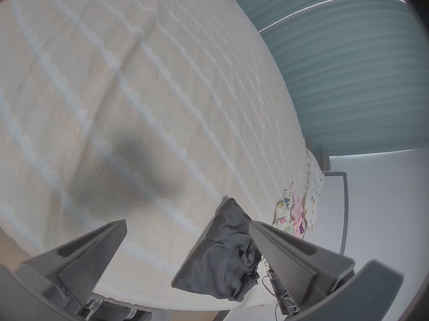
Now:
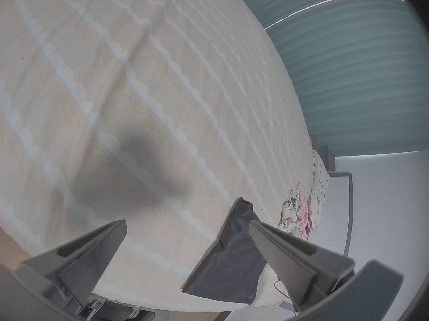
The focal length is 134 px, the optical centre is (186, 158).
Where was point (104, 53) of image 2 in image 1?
[98, 61]
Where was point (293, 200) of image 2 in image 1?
[286, 200]
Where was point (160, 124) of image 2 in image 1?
[151, 129]
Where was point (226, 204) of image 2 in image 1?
[216, 204]
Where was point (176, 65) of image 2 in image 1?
[167, 72]
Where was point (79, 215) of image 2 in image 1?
[76, 215]
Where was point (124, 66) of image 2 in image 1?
[117, 74]
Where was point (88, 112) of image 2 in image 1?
[83, 118]
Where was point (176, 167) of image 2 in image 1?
[167, 169]
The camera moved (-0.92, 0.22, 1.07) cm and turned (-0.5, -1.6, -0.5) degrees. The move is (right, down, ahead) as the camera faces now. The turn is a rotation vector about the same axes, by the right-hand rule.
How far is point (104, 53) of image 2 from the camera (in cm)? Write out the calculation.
In image 1: (98, 61)
Lens distortion: too large to triangulate
Depth ~ 13.0 cm
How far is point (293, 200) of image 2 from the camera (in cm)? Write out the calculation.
In image 1: (286, 200)
Lens distortion: too large to triangulate
Depth ~ 46.4 cm
